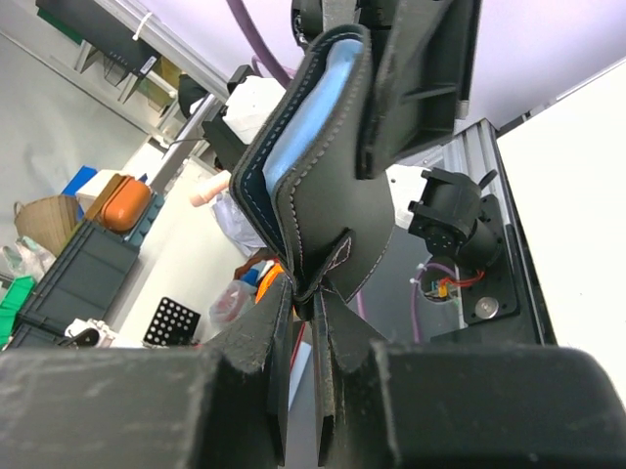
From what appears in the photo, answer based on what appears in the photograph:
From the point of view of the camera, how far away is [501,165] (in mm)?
602

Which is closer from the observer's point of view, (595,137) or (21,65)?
(595,137)

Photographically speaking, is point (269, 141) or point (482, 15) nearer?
point (269, 141)

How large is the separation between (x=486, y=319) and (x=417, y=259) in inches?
6.92

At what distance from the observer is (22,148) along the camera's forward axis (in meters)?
2.322

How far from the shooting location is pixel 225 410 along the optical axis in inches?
1.59

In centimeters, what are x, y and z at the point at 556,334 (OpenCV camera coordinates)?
(26.0, 10.8, 40.4)

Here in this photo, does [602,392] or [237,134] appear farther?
[237,134]

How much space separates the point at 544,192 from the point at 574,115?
134 mm

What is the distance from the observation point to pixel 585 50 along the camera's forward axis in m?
0.578

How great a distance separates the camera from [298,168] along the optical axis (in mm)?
102

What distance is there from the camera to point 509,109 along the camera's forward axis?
0.669 meters

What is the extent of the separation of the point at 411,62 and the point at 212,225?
2.748m

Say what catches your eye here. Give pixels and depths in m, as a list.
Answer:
- card holder [322,195]: 0.116 m

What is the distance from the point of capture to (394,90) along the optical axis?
0.141 metres

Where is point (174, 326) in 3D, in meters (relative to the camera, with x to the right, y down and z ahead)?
(-0.760, 0.523, 2.139)

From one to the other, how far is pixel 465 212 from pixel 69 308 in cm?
195.1

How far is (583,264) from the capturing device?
0.421 meters
